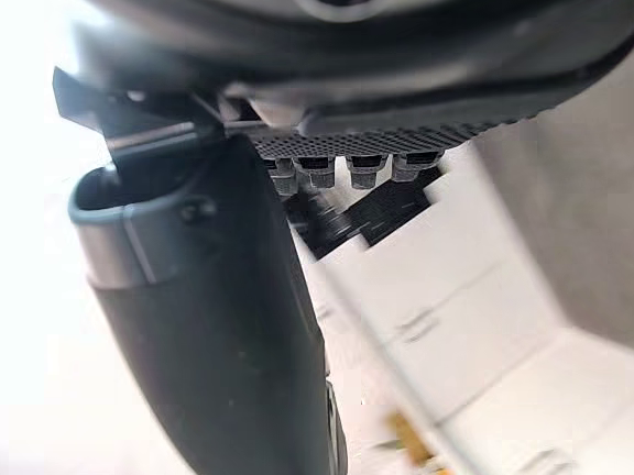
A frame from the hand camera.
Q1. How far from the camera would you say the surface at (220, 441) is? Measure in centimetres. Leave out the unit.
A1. 6.2

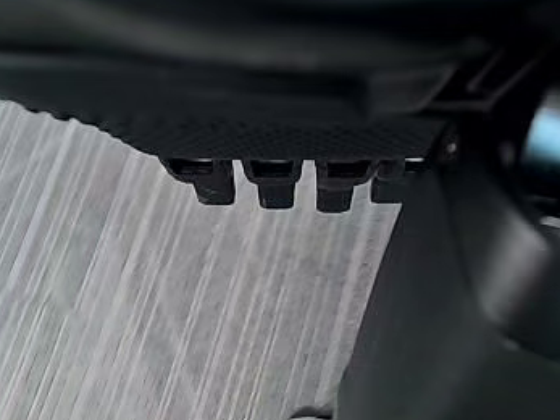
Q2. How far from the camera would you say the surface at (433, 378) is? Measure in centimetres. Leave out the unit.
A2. 6.5

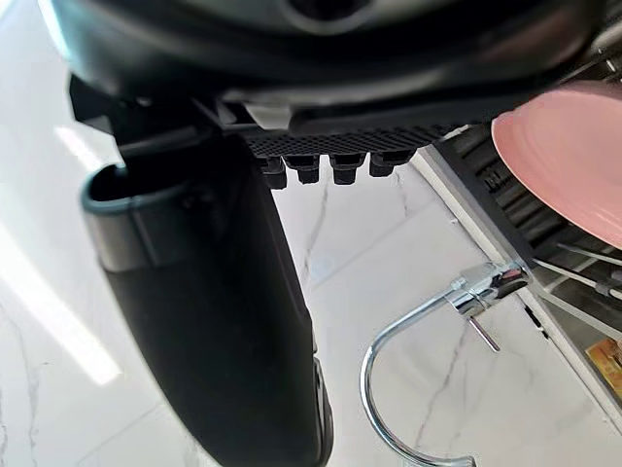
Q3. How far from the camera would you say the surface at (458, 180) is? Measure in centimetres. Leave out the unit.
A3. 35.6

